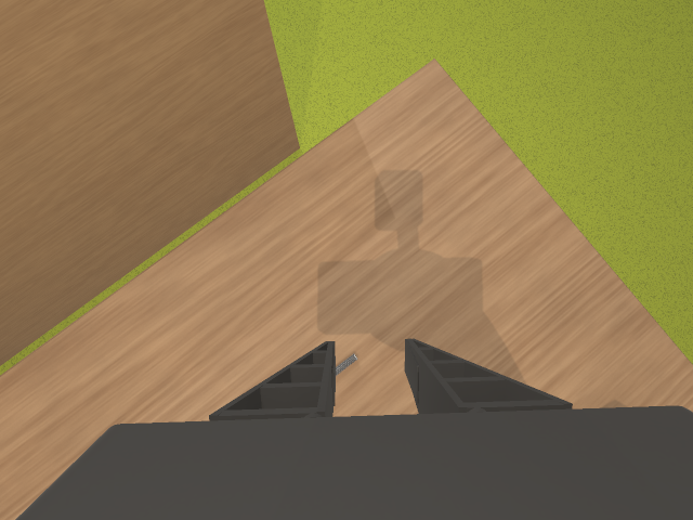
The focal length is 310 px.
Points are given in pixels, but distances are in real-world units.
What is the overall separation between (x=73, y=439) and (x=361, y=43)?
1301mm

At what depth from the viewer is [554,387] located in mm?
251

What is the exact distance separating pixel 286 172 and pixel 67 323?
1.148 meters

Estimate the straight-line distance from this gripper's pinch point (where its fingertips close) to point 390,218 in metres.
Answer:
0.153

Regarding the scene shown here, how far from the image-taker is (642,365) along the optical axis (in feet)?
0.837

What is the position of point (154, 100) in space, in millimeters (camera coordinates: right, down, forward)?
(-339, -282, 549)

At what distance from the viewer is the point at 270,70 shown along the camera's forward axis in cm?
67.5

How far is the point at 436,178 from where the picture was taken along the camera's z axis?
264 mm

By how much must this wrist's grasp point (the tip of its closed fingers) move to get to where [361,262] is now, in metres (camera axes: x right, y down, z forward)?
(0.002, -0.037, 0.127)

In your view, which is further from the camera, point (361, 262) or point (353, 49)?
point (353, 49)

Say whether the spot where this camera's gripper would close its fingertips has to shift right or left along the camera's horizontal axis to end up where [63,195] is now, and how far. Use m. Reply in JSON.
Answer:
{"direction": "left", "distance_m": 0.548}

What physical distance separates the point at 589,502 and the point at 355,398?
0.718 feet

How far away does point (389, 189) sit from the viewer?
10.30 inches

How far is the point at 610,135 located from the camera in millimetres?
1124

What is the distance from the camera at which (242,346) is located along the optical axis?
0.803 ft

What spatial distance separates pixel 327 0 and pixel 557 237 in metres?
1.296

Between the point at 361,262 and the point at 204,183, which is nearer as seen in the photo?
the point at 361,262

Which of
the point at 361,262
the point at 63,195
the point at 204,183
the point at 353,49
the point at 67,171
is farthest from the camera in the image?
the point at 353,49

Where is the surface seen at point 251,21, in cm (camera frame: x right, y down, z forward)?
(-16.6, -41.9, 54.5)

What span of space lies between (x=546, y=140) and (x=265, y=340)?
126.5 centimetres

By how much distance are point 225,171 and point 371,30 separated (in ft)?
2.504

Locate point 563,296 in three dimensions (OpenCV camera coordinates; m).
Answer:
(0.180, 0.030, 0.258)

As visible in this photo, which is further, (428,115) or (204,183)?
(204,183)

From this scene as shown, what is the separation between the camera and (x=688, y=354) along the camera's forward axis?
3.466 ft

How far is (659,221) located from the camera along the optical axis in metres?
1.099

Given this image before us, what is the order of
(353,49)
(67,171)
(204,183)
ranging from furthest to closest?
(353,49), (204,183), (67,171)
